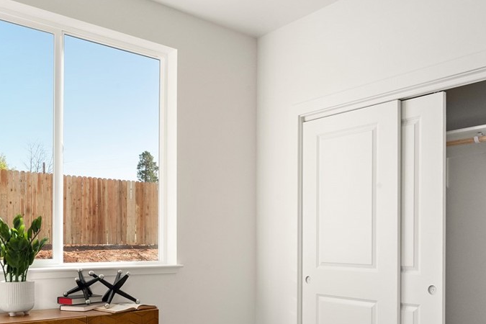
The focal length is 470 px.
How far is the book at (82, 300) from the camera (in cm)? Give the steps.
Endpoints: (57, 301), (101, 298)
Physical span ≈ 26.2 cm
Apparent span = √((101 - 57)² + (301 - 298)²) = 44 px
Depth = focal length · physical span / apparent span = 470 · 26.2 / 44 = 279.9 cm
